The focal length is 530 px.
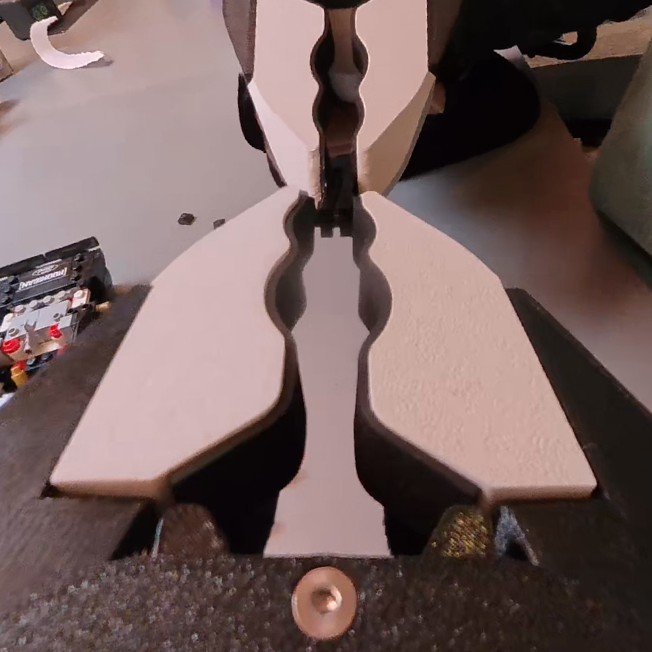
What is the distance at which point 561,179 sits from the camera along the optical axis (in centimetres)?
29.0

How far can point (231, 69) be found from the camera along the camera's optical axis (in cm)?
48.8

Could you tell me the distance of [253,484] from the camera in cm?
7.5

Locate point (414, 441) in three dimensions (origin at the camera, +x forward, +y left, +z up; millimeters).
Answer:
(71, -11, -14)

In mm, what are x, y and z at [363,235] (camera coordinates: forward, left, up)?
(111, -8, 20)

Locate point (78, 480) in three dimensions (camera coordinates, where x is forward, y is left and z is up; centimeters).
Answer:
(6.7, 2.9, -1.7)

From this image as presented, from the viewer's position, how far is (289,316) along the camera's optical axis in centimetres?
10.7

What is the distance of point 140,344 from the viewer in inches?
3.30

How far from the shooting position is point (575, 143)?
0.306 m

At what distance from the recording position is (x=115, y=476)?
0.223ft

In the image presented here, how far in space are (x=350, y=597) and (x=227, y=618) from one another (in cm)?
1.1

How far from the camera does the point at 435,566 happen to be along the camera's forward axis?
0.057 m

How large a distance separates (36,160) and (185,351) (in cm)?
47.2

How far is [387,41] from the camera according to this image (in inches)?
6.77
